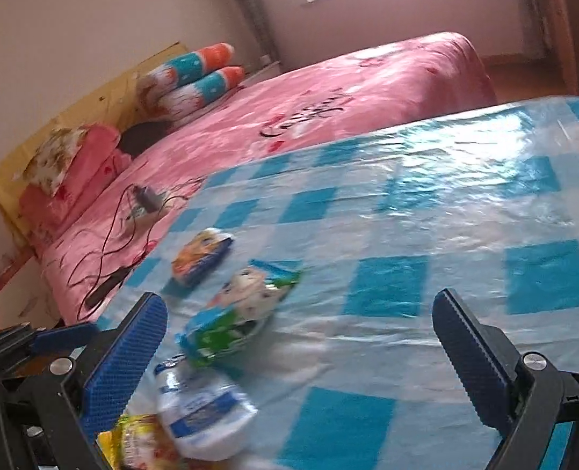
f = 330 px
The surface at <213, 396> appears at a camera distance of 189 mm.
The surface at <544, 303> has a depth from the camera of 151 mm.
The distance from the camera to the surface at <367, 287> is 236 mm.
Seen from the camera, of the surface at <226, 377> and the surface at <385, 12> the further one is the surface at <385, 12>.
The distance from the surface at <213, 396> to the surface at <226, 377> is 22 mm.
Seen from the camera, the surface at <355, 240> lies at a depth of 283 mm.
